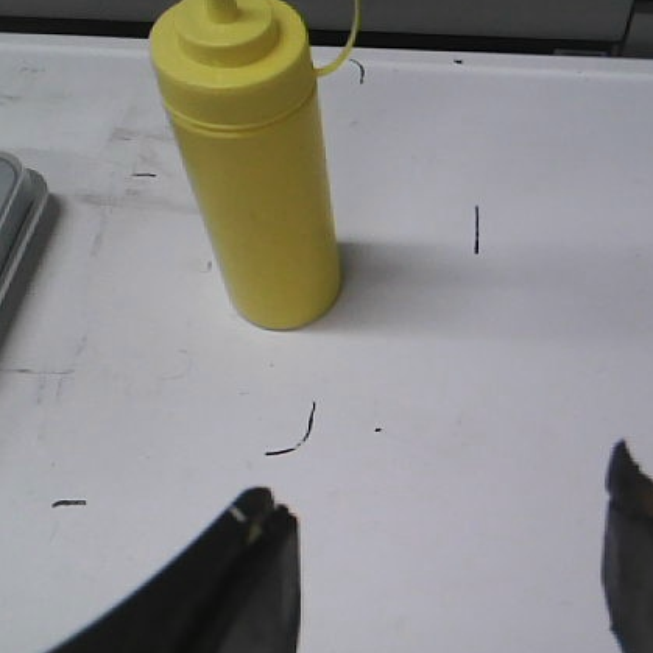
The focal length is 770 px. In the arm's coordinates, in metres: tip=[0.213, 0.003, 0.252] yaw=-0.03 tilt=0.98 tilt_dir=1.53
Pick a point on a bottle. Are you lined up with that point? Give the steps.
Bottle: pixel (229, 49)
Going straight down, the gripper lands: below the image
Offset right in the image ≈ -0.075 m
Offset up in the image ≈ 0.205 m
Image right, in the arm's axes = (cos(yaw), sin(yaw)) = (cos(-0.03), sin(-0.03)) = (1.000, -0.030)
Image up, in the arm's axes = (-sin(yaw), cos(yaw)) = (0.030, 1.000)
Move = offset right · image right + offset up · image up = -0.075 · (1.000, -0.030) + 0.205 · (0.030, 1.000) = (-0.069, 0.207) m
Goal = tip + move = (0.213, 0.003) + (-0.069, 0.207) = (0.144, 0.210) m
Length of the move = √((-0.069)² + 0.207²) = 0.218 m
Lined up (within 0.02 m)? 0.218 ≥ 0.02, so no
